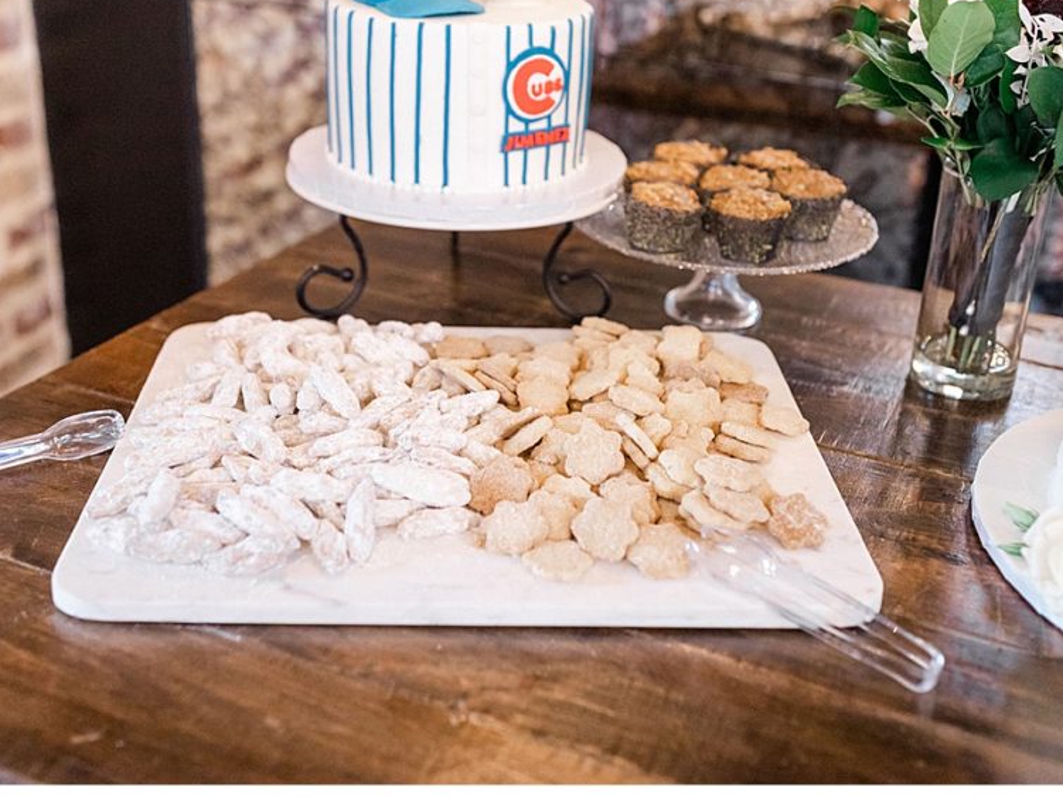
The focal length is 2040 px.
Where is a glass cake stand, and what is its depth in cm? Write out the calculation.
Pixel: (722, 272)
Opposite edges: (586, 235), (872, 247)
Size in the image = sqrt((872 - 586)**2 + (247 - 235)**2) = 286 px
Actual size ~ 25.5 cm
Depth = focal length * actual size / size in the image = 2040 * 25.5 / 286 = 181.9 cm
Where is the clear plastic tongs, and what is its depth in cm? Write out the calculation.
Pixel: (820, 609)
Opposite edges: (688, 542), (939, 678)
Size in the image = sqrt((939 - 688)**2 + (678 - 542)**2) = 285 px
Actual size ~ 19.2 cm
Depth = focal length * actual size / size in the image = 2040 * 19.2 / 285 = 137.4 cm
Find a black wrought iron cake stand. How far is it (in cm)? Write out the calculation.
Pixel: (457, 220)
Opposite edges: (292, 187), (602, 207)
Size in the image = sqrt((602 - 292)**2 + (207 - 187)**2) = 311 px
Actual size ~ 26.2 cm
Depth = focal length * actual size / size in the image = 2040 * 26.2 / 311 = 171.9 cm
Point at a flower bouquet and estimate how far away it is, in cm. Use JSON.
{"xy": [1014, 138], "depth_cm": 156.6}
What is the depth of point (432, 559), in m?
1.404
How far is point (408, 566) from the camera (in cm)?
139.8
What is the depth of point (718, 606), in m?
1.376
